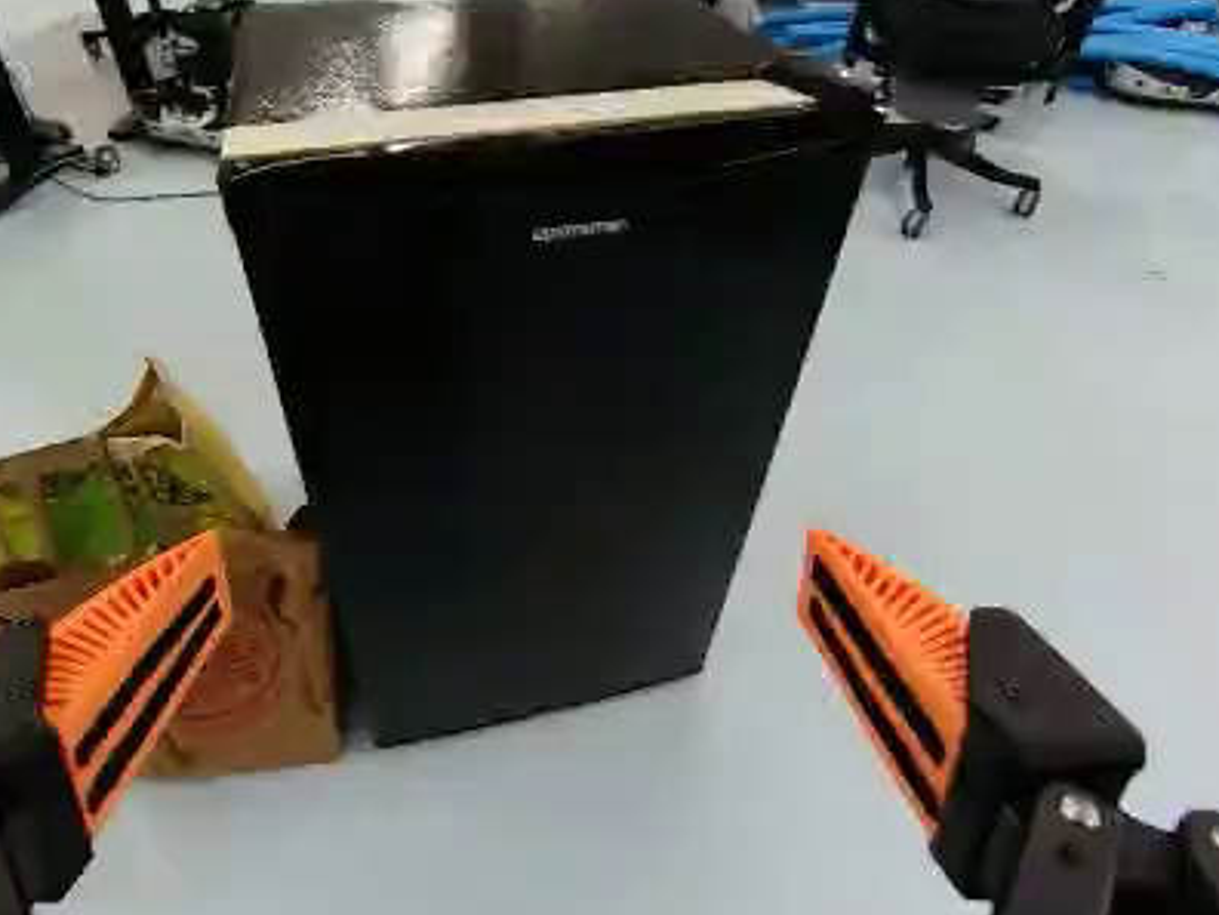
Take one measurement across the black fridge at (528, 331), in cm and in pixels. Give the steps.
Real span ≈ 44.2 cm
Edges: (278, 387), (834, 263)
Apparent span = √((834 − 278)² + (387 − 263)²) = 570 px
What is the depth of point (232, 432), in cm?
139.5
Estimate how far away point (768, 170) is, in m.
0.52
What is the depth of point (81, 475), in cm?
99.9
